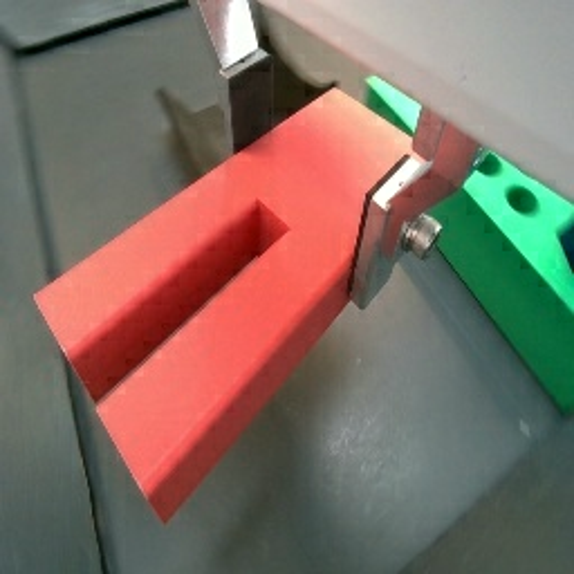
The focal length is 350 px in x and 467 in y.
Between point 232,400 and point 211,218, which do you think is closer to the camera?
point 232,400

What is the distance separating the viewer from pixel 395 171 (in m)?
0.12

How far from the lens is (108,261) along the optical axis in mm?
124

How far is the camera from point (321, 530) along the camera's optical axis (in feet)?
0.64

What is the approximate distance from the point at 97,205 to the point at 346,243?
0.808 feet

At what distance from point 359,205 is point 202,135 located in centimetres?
21.8

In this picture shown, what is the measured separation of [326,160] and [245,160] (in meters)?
0.04

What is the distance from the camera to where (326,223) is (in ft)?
0.46

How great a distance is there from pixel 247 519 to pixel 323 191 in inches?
5.58

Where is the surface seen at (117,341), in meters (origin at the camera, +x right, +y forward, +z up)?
(-0.055, 0.118, -0.013)

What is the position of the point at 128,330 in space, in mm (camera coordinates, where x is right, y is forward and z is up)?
(-52, 120, -11)

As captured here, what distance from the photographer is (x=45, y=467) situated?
0.604 feet

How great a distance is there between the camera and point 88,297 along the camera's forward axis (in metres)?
0.12

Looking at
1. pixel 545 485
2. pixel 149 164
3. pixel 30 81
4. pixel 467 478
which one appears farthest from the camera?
pixel 30 81

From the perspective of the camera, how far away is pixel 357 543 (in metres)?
0.19

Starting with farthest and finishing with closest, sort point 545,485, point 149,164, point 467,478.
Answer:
point 149,164 > point 467,478 > point 545,485

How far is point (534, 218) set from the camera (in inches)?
9.04

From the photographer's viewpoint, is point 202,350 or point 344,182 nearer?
point 202,350

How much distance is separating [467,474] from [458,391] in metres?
0.04

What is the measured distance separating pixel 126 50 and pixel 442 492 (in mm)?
446

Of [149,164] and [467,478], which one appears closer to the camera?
[467,478]

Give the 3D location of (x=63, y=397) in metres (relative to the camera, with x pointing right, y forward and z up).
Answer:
(-0.132, 0.212, -0.050)

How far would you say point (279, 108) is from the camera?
0.33 m
